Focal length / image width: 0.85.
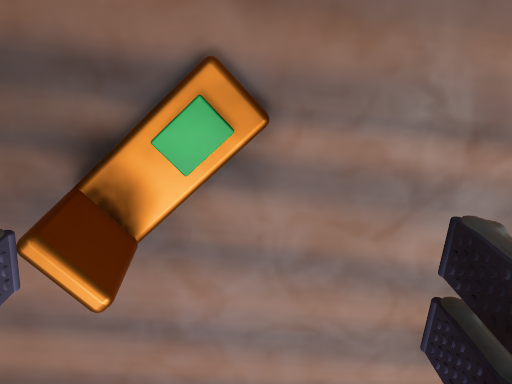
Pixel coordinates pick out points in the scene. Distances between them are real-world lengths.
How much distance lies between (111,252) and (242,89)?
0.088 m

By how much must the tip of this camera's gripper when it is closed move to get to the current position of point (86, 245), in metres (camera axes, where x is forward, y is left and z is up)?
(0.043, 0.059, 0.002)

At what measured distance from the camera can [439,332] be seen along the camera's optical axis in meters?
0.126

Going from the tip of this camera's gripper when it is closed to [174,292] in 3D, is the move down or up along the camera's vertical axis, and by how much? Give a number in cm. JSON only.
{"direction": "down", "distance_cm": 3.0}

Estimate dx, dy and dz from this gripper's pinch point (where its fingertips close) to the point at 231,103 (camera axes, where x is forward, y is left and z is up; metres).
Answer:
(0.063, 0.003, 0.062)

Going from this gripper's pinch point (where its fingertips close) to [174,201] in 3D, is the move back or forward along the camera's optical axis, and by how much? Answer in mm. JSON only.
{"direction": "forward", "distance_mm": 76}

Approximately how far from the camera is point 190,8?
0.615 feet

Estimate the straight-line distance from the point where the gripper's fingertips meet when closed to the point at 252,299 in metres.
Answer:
0.114

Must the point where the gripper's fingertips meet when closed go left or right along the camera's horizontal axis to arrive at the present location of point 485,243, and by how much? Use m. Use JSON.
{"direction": "right", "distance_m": 0.063}

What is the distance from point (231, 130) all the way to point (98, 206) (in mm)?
70

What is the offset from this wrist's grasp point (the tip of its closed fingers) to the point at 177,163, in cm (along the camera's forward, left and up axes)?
(6.6, 2.7, 3.6)

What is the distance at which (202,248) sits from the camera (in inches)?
8.87

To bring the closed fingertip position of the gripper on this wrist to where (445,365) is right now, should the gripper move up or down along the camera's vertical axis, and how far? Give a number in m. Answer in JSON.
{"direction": "down", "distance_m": 0.024}

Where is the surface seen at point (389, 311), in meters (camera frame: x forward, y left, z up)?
(0.244, -0.074, -0.066)

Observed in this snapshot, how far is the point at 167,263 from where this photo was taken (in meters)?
0.227

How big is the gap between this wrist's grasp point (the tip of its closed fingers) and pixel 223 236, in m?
0.096

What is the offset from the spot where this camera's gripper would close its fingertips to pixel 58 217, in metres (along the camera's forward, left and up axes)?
(0.042, 0.069, 0.013)

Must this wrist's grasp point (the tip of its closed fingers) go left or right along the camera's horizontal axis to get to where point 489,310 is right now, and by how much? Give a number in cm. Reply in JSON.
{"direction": "right", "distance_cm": 6.2}

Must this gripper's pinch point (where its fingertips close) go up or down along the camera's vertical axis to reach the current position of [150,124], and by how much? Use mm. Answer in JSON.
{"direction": "up", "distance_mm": 53}
